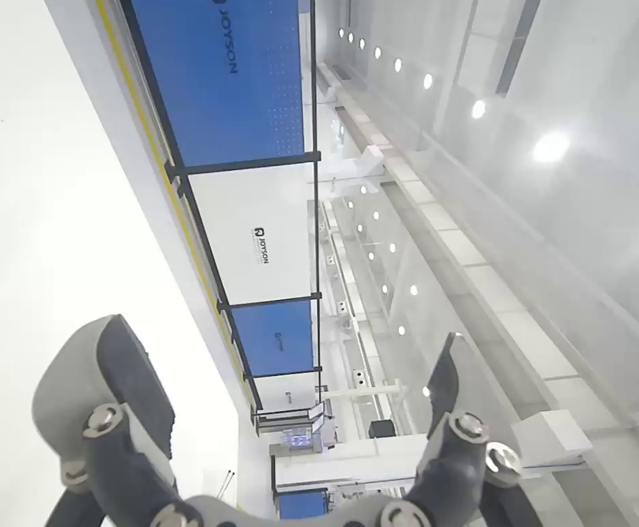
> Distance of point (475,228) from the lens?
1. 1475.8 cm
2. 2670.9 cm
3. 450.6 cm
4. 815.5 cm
3
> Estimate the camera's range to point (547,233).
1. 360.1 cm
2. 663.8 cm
1
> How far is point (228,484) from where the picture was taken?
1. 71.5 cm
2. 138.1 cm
1
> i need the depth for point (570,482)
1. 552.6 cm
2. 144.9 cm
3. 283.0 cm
3
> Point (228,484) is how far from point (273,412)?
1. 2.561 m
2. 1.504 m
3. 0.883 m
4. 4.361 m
1
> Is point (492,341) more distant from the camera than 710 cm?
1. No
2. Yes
1
